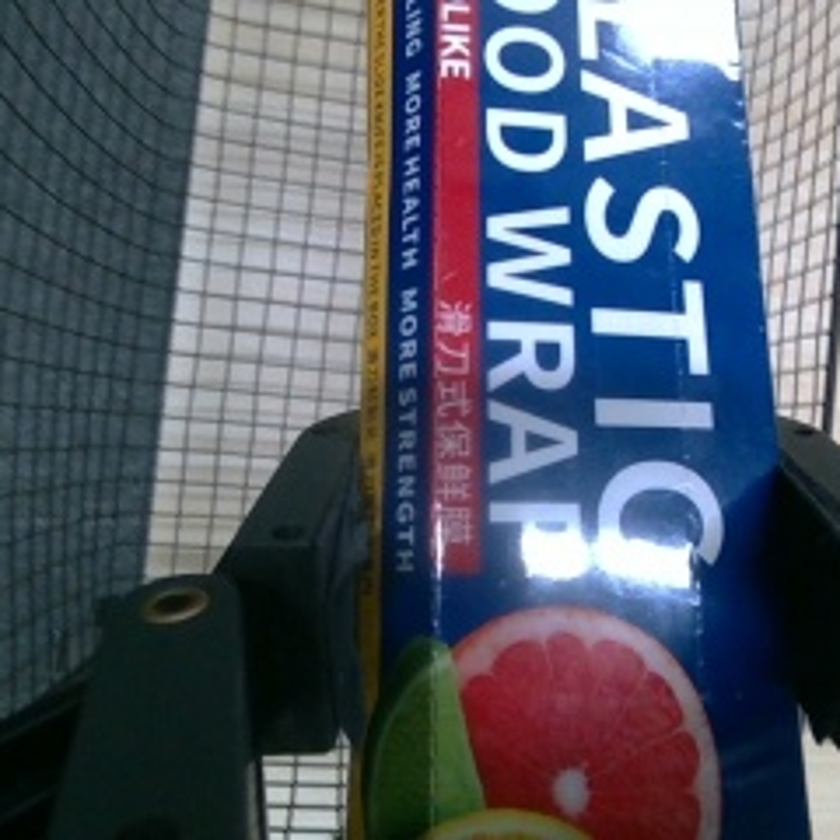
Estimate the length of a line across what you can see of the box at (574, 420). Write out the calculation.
Real size ≈ 4.7 cm
Opposite edges: (365, 420), (771, 420)
Apparent size = 771 - 365 = 406 px
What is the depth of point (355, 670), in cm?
8.1
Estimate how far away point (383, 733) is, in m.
0.075
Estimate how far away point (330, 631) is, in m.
0.074
